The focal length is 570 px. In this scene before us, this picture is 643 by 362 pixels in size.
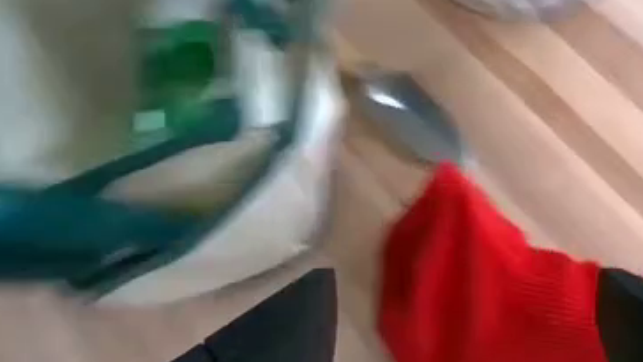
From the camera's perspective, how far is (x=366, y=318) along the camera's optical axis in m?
0.28

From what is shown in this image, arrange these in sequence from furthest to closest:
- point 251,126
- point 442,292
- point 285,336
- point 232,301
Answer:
point 232,301
point 442,292
point 251,126
point 285,336

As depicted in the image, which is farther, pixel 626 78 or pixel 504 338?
pixel 626 78

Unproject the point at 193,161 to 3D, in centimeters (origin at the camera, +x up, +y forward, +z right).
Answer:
(0.6, 20.1, -4.1)

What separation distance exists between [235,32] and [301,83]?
0.094 feet

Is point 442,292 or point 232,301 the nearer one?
point 442,292

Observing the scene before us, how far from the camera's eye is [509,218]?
28.3 centimetres

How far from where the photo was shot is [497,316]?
0.701ft

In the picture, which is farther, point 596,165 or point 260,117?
point 596,165

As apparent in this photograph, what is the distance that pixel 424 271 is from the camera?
22.3 cm

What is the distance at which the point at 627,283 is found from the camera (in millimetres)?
88

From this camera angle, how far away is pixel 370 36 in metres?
0.34

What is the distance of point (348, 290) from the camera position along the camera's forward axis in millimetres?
292

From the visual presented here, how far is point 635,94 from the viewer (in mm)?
288

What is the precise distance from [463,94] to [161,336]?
20.4cm

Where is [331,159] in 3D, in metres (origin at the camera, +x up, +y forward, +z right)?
(0.012, 0.319, 0.007)

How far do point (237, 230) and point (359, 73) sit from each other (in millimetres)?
143

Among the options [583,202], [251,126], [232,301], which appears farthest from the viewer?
[232,301]

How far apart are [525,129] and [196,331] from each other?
0.20m

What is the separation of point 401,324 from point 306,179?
7.2 cm

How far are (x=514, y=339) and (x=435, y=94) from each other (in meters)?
0.15

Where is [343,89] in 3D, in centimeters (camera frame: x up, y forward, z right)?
(5.3, 33.4, 1.4)

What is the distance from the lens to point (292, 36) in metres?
0.21
